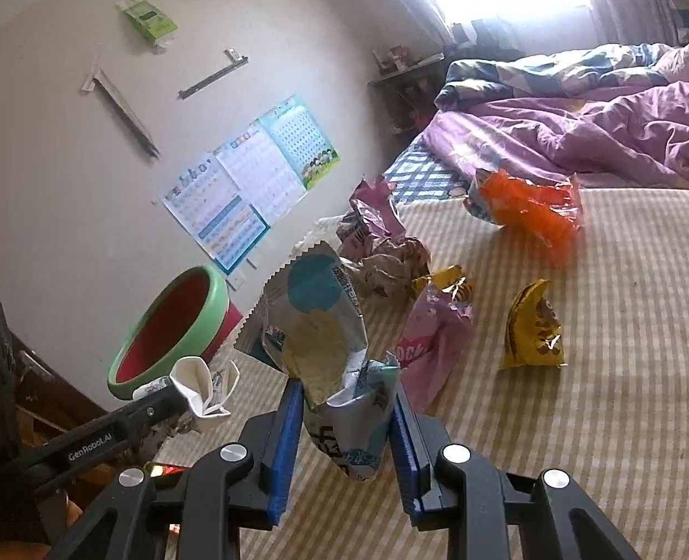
Prompt: Which is nearer to the camera, would you say: point [609, 213] or point [421, 177]?
Response: Point [609, 213].

Prompt: What's the depth of point [382, 48] in this frame? Answer in m. No need to be exact.
Response: 2.5 m.

Prompt: Under 0.5 m from the camera, point [536, 285]?
Response: Yes.

Prompt: Ranking point [396, 62] and point [211, 535] by distance from the camera, which comes out farther?
Response: Point [396, 62].

Prompt: From this vantage point, how far off is point [281, 75]? Answer in m. No need to be exact.
Response: 1.9 m.

